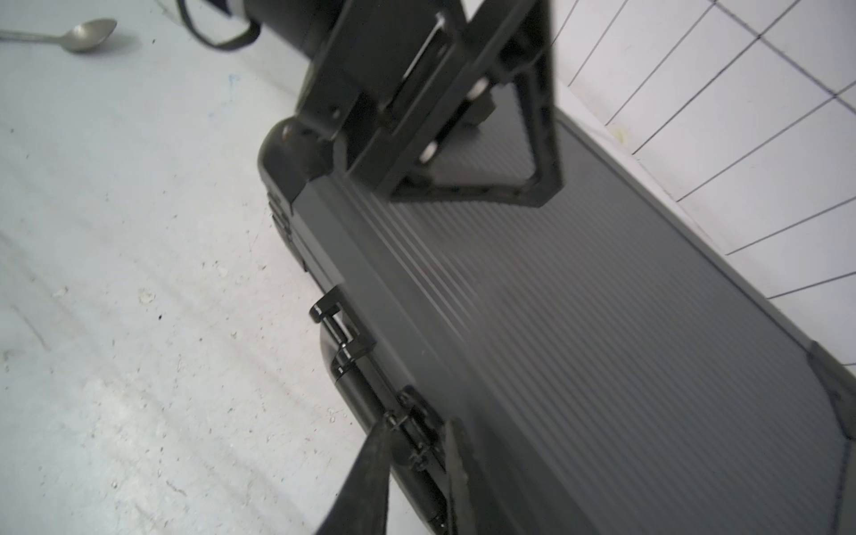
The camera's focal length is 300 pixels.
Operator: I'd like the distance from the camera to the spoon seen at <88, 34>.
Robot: ~27.4 centimeters
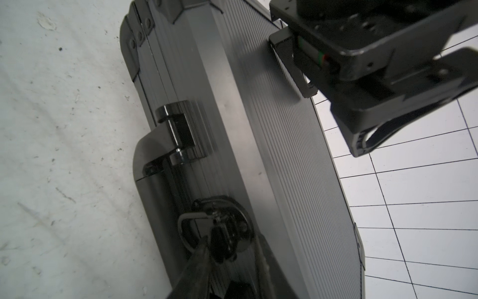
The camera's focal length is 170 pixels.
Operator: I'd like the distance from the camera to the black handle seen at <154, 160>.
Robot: ~10.4 centimeters
